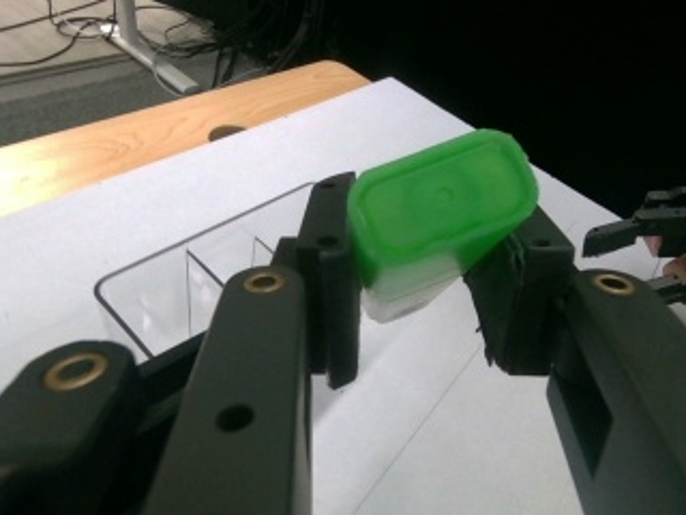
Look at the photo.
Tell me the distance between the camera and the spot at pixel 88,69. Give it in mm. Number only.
1569
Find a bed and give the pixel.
Can't see any bed
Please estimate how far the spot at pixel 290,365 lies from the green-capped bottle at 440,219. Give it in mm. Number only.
35
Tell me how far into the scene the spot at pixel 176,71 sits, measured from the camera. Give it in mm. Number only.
1603
